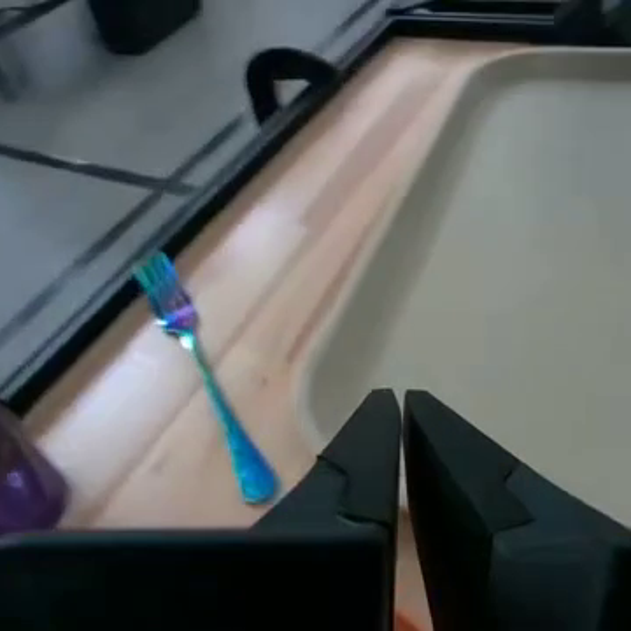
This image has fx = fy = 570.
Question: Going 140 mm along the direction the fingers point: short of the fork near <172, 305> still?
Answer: Yes.

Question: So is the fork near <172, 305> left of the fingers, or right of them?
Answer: left

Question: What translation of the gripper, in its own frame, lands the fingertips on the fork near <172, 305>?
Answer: 142 mm to the left, 70 mm down, 275 mm forward.

